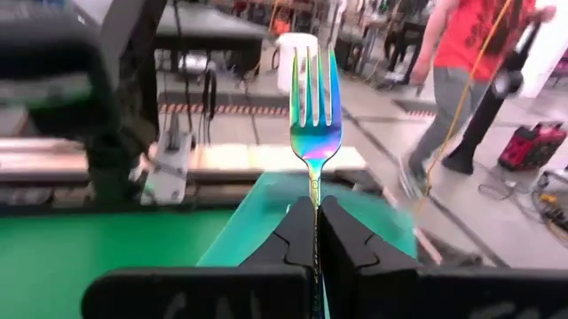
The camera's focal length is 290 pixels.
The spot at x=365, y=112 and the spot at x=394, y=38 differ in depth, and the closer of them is the spot at x=365, y=112.
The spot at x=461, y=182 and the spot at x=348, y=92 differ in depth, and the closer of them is the spot at x=461, y=182.
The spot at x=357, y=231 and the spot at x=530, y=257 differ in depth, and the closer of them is the spot at x=357, y=231.
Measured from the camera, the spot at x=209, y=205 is 38 centimetres away.
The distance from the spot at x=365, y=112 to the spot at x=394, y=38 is 141 centimetres.
